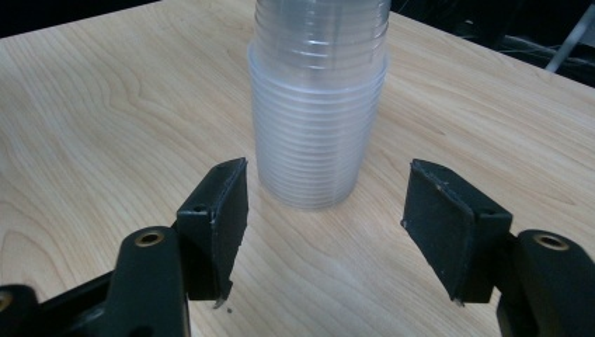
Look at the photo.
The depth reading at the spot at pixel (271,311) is 15.7 centimetres.
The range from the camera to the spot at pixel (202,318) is 15.3 centimetres.
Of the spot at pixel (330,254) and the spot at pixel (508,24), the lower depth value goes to the spot at pixel (330,254).
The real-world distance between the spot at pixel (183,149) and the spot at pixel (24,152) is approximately 11.4 centimetres.
